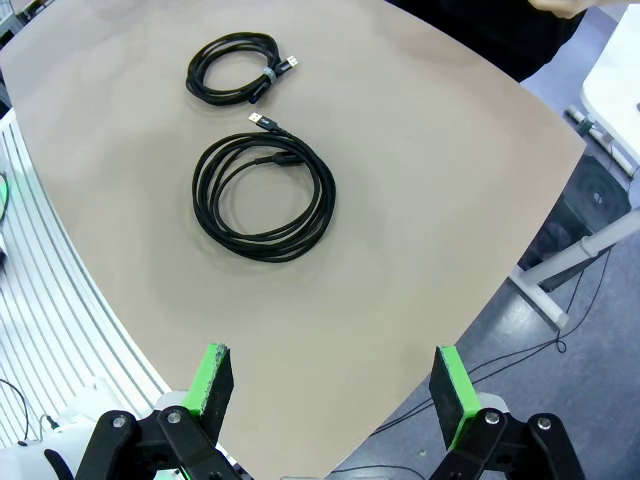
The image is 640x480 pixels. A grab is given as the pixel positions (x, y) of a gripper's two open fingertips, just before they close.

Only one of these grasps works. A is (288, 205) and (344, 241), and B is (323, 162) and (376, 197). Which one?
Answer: A

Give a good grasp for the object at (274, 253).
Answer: [[290, 181], [337, 151]]

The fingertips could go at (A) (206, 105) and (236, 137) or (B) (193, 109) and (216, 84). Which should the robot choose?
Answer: B

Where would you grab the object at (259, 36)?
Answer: [[260, 62], [286, 54]]

